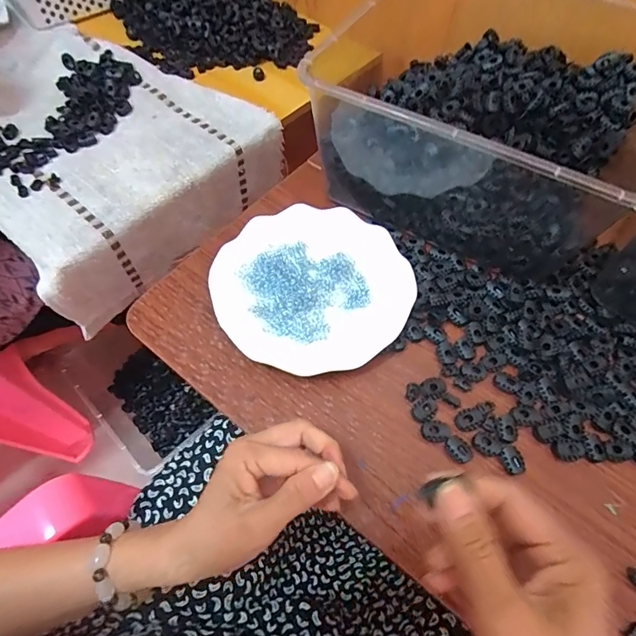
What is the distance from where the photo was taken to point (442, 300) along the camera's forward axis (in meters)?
0.400

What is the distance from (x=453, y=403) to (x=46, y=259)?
45.4 centimetres

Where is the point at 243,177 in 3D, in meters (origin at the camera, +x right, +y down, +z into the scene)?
(-0.107, -0.203, 0.592)

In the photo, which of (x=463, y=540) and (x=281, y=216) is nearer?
(x=463, y=540)

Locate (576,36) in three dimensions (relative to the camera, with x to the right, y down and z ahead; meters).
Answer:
(0.376, -0.409, 0.599)

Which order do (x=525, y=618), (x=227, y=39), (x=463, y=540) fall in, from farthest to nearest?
(x=227, y=39) > (x=463, y=540) > (x=525, y=618)

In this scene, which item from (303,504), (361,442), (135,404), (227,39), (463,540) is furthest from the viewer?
(135,404)

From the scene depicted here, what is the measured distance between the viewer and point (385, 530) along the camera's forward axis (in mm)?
311

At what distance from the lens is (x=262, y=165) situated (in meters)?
0.605

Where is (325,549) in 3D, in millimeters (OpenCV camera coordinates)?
(10, 290, 514)

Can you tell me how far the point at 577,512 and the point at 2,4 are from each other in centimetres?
104.1

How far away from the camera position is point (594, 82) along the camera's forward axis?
43.3 centimetres

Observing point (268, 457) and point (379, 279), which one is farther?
point (379, 279)

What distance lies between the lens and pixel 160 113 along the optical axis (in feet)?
1.906

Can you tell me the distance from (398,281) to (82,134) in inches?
18.06

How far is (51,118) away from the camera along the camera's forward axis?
1.789 ft

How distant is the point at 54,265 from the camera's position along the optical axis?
45.2 cm

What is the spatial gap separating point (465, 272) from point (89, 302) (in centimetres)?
43.6

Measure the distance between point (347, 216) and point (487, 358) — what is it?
0.197m

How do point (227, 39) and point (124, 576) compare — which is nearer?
point (124, 576)

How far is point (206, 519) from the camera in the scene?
0.263m

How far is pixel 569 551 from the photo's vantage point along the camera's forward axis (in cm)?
19.8

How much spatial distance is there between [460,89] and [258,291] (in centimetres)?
30.8
